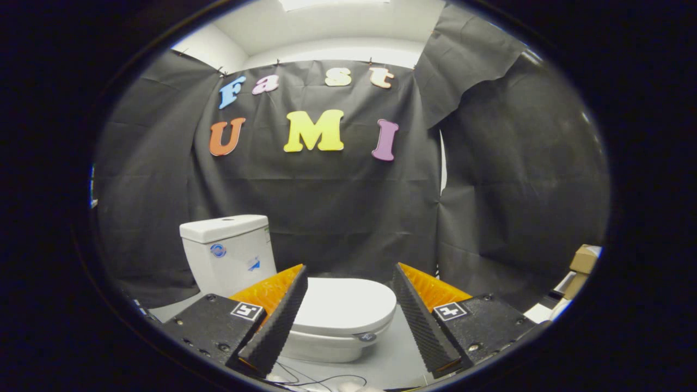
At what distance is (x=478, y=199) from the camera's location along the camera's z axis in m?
0.65

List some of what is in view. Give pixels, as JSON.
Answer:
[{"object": "lid", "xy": [343, 302]}, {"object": "grey floor", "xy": [392, 353]}, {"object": "bowl", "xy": [326, 345]}]

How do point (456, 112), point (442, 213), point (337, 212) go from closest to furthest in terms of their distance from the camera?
point (456, 112), point (442, 213), point (337, 212)

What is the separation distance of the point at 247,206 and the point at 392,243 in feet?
3.46

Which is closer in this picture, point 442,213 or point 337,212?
point 442,213

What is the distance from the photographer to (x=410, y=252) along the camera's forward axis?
1103 millimetres

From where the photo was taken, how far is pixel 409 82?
100.8 cm

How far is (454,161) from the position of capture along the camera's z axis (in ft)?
2.72

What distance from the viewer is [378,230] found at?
3.765 ft

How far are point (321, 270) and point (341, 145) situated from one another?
1.01 meters

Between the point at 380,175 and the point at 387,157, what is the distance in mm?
141

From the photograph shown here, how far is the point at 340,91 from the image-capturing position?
102.2 cm

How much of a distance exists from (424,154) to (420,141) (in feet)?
0.34

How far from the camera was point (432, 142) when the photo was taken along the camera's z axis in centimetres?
96.0

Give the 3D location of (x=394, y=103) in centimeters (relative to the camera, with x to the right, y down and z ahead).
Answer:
(28.8, -77.0, 103.2)

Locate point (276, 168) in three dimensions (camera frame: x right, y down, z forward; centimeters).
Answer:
(-50.7, -22.8, 106.2)

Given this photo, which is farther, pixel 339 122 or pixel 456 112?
pixel 339 122

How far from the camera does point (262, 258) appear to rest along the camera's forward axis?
1.845 feet
